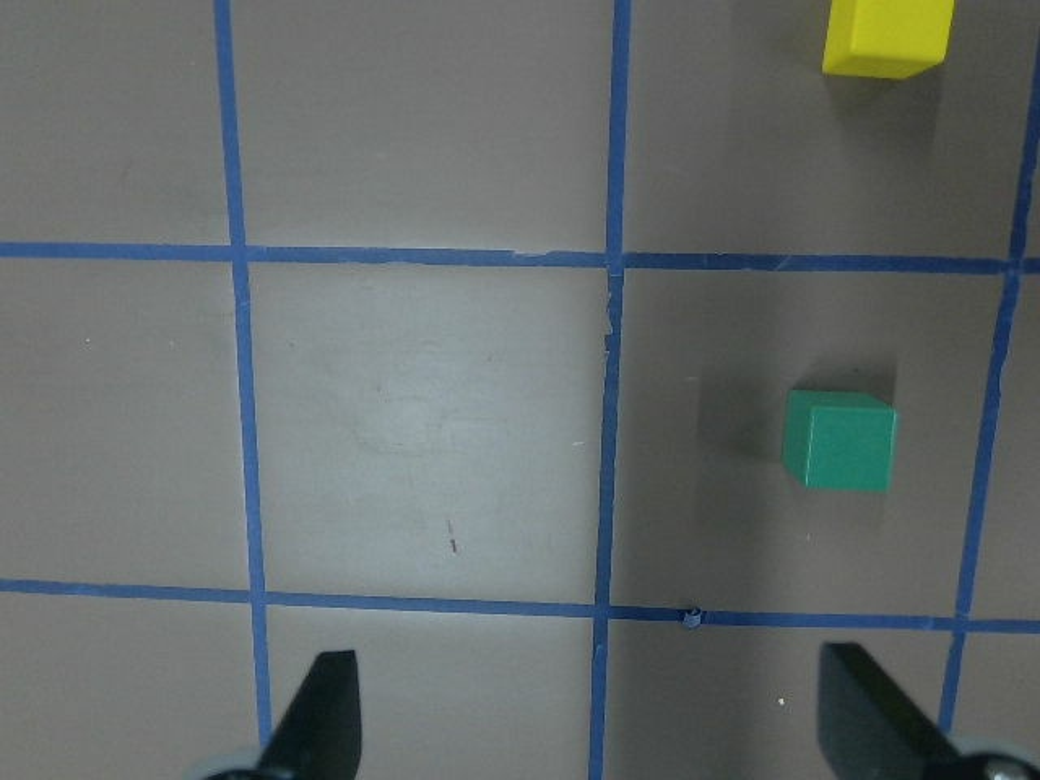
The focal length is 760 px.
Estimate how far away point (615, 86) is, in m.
0.44
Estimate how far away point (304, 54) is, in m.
0.45
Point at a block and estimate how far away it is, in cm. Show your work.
Pixel: (839, 434)
Endpoints: (784, 437), (894, 443)
Apparent size = sqrt((894 - 784)^2 + (443 - 437)^2) = 110 px
Actual size: about 6.4 cm
Depth = focal length * actual size / apparent size = 760 * 6.4 / 110 = 44.2 cm
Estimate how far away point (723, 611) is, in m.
0.52
